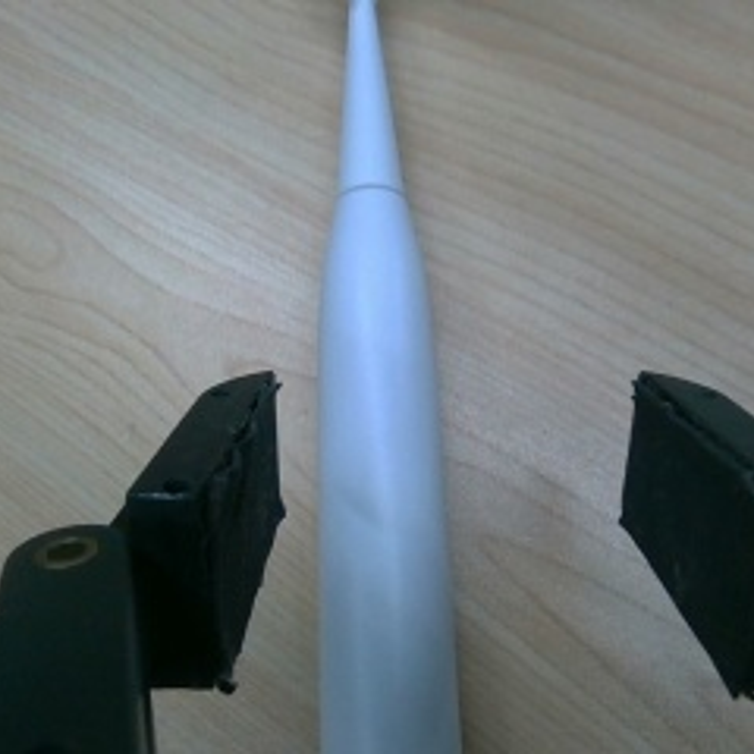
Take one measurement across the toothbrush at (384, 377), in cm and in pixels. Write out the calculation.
Real size ~ 2.3 cm
Edge pixels: (322, 377), (435, 377)
Size in the image = 435 - 322 = 113 px
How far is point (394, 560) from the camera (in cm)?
12.5
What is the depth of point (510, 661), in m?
0.135
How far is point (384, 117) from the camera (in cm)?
16.5
